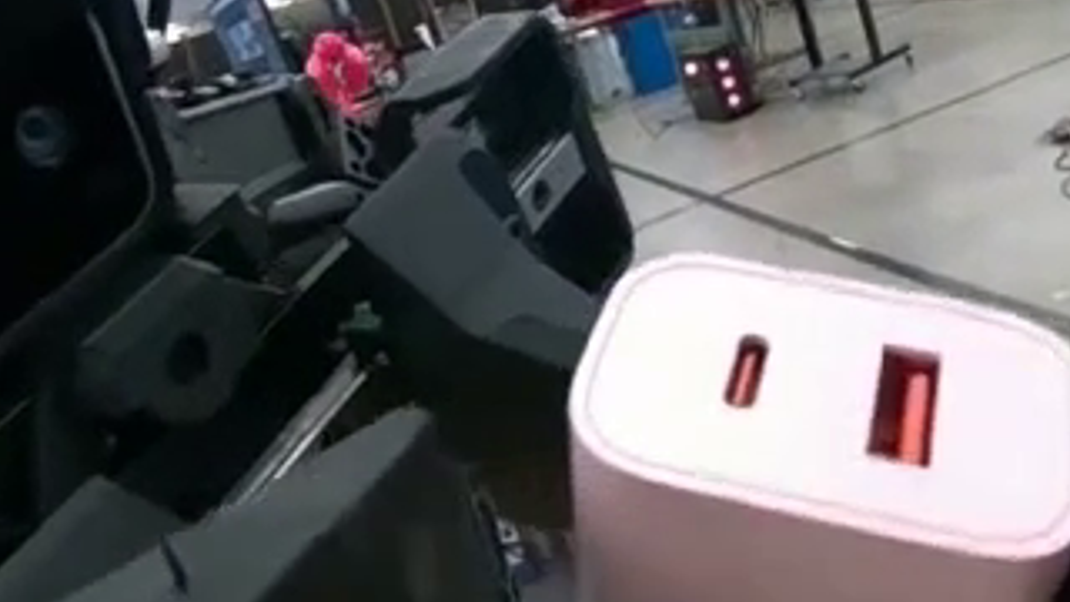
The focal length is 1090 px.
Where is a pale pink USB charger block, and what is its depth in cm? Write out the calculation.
Location: (830, 426)
Edge pixels: (573, 437), (1052, 597)
Size in pixels = sqrt((1052 - 573)^2 + (597 - 437)^2) = 505 px
True size ≈ 4.0 cm
Depth = focal length * true size / size in pixels = 1090 * 4.0 / 505 = 8.6 cm
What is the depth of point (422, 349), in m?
0.15
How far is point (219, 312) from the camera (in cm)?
15.0
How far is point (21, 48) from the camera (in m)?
0.13
